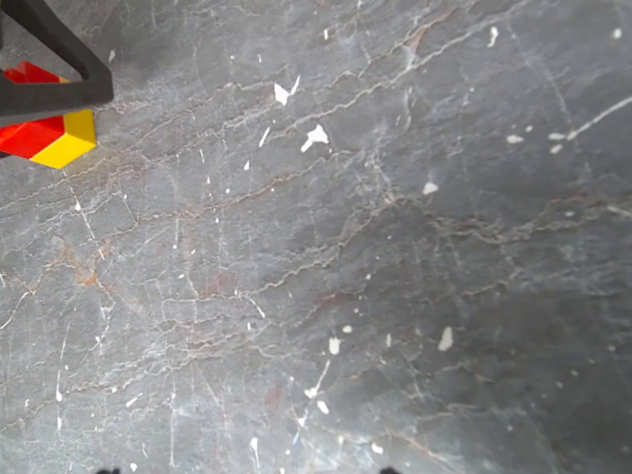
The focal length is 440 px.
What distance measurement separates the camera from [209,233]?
18.3 cm

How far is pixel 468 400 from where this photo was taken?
139 millimetres

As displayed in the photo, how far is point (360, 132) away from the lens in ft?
0.532

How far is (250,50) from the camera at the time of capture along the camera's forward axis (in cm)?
18.6

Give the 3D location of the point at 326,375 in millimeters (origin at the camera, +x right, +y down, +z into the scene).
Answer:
(2, 46, 156)

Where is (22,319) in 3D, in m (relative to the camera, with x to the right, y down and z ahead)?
(-0.169, 0.044, 0.228)

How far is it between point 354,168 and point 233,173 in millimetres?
53

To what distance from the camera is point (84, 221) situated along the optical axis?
0.216 m

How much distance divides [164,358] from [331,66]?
0.133 meters

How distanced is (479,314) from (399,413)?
0.039 meters

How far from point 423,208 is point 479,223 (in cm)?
1.7

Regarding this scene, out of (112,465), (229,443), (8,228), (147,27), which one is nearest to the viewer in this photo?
(229,443)

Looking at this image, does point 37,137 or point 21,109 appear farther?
point 37,137

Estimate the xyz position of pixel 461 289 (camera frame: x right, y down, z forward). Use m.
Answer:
(0.044, 0.015, 0.143)

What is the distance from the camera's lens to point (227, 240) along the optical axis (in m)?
0.179

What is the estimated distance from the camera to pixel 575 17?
0.141 metres

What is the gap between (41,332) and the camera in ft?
0.723

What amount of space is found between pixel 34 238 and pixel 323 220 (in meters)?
0.179

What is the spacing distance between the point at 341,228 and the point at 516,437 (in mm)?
78

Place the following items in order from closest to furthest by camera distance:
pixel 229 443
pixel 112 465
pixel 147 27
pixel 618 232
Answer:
1. pixel 618 232
2. pixel 229 443
3. pixel 112 465
4. pixel 147 27

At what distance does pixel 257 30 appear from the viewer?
18.5cm

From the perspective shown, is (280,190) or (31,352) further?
(31,352)
